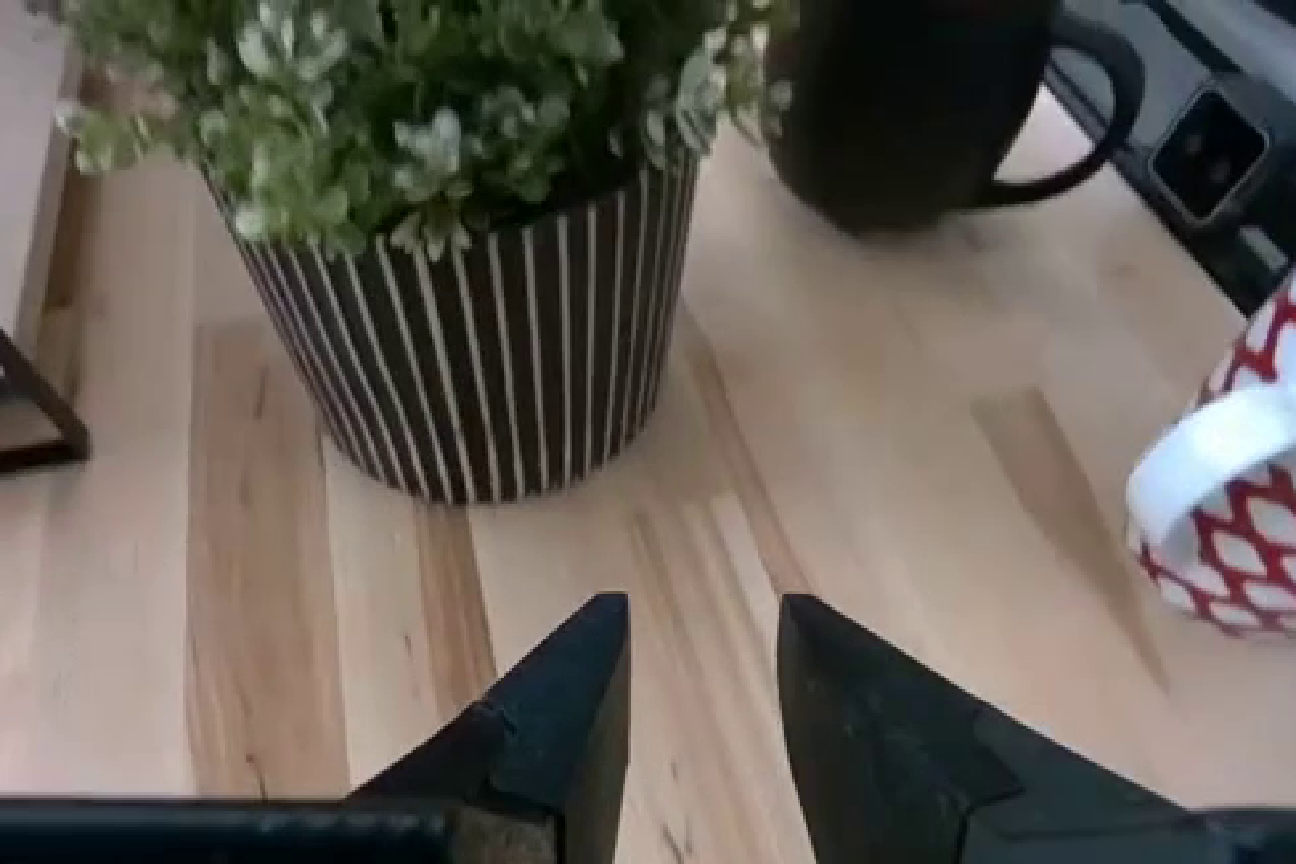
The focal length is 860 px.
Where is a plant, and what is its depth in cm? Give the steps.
Position in the image: (446, 160)
Edges: (67, 131), (714, 131)
Span in pixels = 714 - 67 = 647 px
Actual span ≈ 12.2 cm
Distance = focal length * actual span / span in pixels = 860 * 12.2 / 647 = 16.2 cm
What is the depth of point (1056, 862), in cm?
4.9
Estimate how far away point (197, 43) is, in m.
0.16
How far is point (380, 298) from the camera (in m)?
0.20
